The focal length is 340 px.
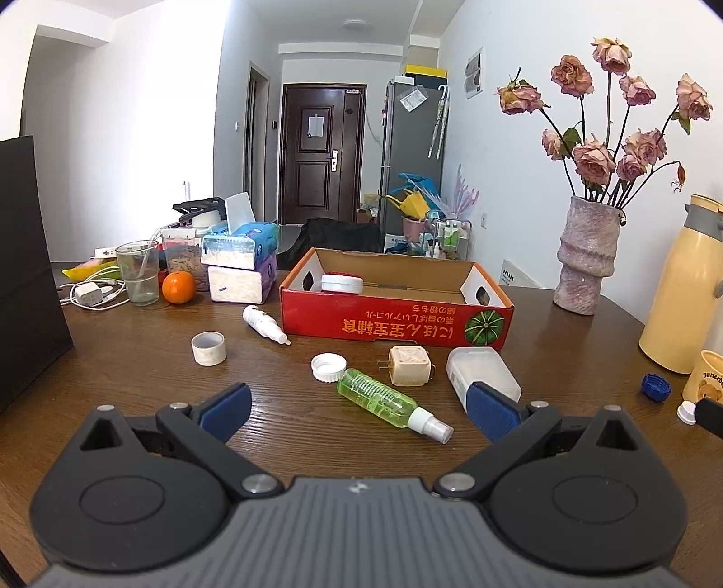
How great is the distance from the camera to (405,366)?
38.2cm

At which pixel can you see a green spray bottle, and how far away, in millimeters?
(388, 402), 326 millimeters

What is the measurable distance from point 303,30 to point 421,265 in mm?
4247

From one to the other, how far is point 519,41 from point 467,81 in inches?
33.53

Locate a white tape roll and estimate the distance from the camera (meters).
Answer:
[208, 348], 0.418 meters

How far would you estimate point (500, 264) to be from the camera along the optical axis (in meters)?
1.686

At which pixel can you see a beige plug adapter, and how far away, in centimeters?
[409, 365], 38.2 centimeters

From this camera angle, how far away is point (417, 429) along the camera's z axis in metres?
0.307

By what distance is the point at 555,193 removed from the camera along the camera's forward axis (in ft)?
3.765

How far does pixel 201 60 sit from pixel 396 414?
3.116 m

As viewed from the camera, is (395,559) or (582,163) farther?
(582,163)

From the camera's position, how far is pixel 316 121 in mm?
4333

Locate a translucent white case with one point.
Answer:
(481, 375)

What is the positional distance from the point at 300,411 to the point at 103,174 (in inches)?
137.81

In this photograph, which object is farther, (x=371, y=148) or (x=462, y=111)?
(x=371, y=148)

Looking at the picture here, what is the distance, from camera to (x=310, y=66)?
3.947 metres

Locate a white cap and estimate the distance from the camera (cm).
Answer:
[328, 367], 39.8 cm

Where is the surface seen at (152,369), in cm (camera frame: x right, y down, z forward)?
(-27.0, 8.8, 37.4)

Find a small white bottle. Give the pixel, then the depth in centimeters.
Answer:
(263,324), 46.6 centimeters

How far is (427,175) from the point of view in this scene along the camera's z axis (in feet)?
9.933

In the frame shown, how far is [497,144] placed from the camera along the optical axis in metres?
1.704

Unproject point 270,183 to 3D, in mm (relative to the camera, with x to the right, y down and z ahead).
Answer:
(-1211, -1610, 4297)

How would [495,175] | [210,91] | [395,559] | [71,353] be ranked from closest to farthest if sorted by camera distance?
[395,559] < [71,353] < [495,175] < [210,91]
